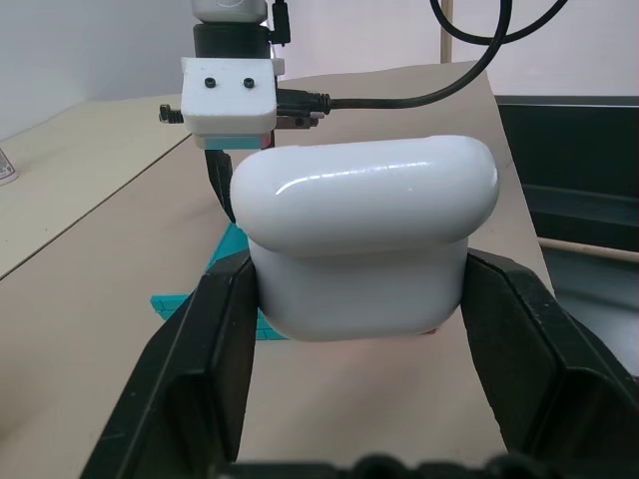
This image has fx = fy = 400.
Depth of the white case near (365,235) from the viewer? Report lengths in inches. I'd estimate 2.9 in.
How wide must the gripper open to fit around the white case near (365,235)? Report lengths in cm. That'd be about 4.7 cm.
